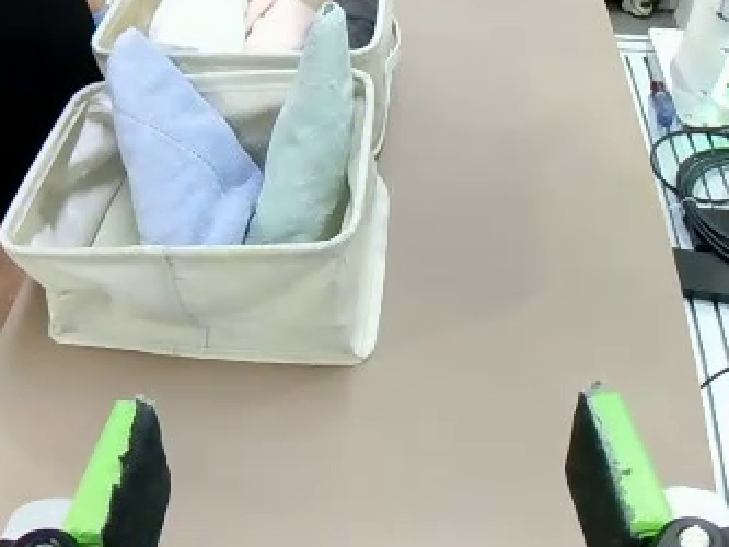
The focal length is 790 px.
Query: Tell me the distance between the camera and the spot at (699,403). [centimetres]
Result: 59.3
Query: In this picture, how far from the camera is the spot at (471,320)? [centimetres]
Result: 65.6
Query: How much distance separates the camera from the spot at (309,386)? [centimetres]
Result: 61.9
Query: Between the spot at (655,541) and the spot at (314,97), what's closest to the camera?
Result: spot at (655,541)
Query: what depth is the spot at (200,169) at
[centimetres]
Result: 62.7
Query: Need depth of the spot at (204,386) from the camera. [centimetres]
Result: 62.2
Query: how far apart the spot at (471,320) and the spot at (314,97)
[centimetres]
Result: 22.4
